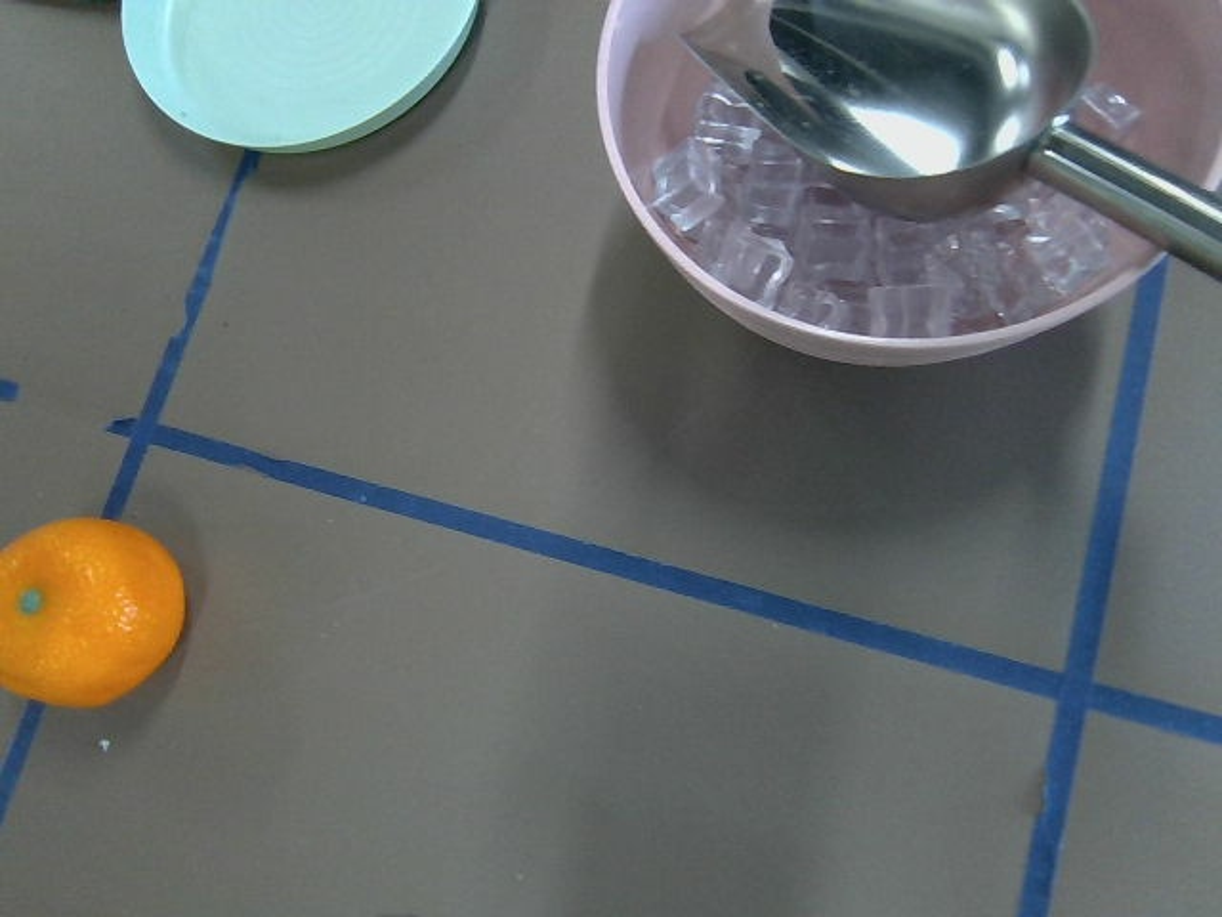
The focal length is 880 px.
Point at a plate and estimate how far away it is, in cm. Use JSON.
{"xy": [256, 75], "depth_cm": 43.4}
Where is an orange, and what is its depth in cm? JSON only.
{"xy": [90, 587], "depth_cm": 34.0}
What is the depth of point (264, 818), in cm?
35.7
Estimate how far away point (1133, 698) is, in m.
0.319
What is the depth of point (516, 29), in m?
0.420
